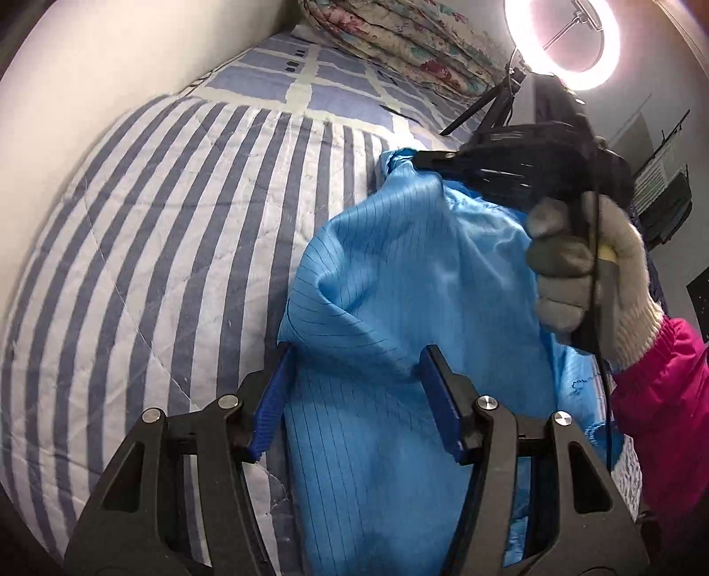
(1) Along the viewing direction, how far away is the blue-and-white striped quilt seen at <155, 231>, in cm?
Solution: Around 12.6cm
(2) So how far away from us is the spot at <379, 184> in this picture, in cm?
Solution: Around 22.9cm
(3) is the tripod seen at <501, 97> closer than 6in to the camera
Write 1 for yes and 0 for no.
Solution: 0
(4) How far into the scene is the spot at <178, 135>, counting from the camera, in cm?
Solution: Around 16.7cm
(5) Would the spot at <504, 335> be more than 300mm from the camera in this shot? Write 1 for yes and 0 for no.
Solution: 0
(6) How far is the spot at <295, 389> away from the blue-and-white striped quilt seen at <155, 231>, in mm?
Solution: Around 120mm
